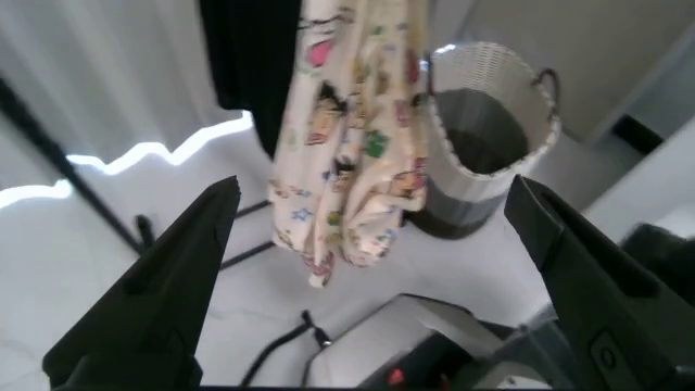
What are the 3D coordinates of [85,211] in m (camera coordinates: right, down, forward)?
(-0.794, 0.037, 1.060)

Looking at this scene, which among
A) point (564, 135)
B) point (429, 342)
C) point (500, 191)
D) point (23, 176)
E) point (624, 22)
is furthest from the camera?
point (564, 135)

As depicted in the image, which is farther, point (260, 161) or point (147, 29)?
point (260, 161)

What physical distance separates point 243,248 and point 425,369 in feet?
2.050

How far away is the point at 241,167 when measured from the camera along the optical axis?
1217mm

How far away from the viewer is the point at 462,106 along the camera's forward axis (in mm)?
1176

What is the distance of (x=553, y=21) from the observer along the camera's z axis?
140.2cm

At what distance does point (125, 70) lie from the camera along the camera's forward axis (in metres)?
0.982

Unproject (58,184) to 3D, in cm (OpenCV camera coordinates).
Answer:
(-89.5, -4.7, 108.1)

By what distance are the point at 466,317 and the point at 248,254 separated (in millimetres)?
629

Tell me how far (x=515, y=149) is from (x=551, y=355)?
2.490 feet

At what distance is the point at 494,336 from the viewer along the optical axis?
0.753 metres

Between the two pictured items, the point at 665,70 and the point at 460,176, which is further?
the point at 665,70

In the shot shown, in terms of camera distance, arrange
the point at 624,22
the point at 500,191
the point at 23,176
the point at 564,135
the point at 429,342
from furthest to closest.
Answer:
the point at 564,135 → the point at 624,22 → the point at 23,176 → the point at 500,191 → the point at 429,342

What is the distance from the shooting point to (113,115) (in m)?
1.054

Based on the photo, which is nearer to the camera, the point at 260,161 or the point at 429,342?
the point at 429,342

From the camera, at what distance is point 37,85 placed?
0.904 metres

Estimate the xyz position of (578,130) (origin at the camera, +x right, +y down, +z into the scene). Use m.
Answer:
(0.977, -0.289, 1.489)

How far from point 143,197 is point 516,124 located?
116.3cm

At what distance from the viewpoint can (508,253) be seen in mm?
1154

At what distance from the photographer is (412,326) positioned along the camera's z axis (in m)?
0.735

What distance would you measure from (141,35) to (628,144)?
187.7 cm

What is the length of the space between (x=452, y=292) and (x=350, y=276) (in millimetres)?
309
